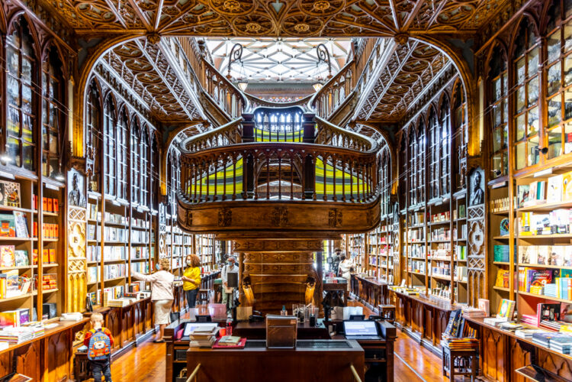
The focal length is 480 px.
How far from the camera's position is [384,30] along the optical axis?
6121 millimetres

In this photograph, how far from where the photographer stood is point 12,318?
4.59 metres

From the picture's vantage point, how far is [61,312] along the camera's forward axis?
222 inches

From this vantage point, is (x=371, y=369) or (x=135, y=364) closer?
(x=371, y=369)

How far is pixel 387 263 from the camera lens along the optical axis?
454 inches

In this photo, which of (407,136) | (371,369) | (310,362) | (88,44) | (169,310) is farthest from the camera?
(407,136)

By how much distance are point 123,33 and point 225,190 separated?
8.61ft

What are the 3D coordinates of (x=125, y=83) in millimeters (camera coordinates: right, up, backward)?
(-2719, 1815, -8117)

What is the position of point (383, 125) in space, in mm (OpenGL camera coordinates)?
(2222, 1490, -10953)

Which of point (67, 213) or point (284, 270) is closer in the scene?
point (67, 213)

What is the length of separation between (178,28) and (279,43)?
12329 millimetres

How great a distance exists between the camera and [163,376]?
608 cm

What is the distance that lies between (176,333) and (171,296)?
2.87 metres

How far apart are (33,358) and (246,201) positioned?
8.84 feet

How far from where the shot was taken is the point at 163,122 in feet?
35.1

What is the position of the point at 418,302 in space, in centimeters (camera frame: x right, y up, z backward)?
(236, -198, -853)

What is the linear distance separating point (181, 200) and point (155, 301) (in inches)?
127

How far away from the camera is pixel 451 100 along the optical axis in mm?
7473

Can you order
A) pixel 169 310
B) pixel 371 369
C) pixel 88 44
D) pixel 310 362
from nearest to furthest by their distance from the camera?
pixel 310 362 → pixel 371 369 → pixel 88 44 → pixel 169 310

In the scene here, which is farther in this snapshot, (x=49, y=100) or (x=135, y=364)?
(x=135, y=364)

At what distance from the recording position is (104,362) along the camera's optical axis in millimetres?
5152

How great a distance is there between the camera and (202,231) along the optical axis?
5285 millimetres

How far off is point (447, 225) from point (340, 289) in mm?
2928
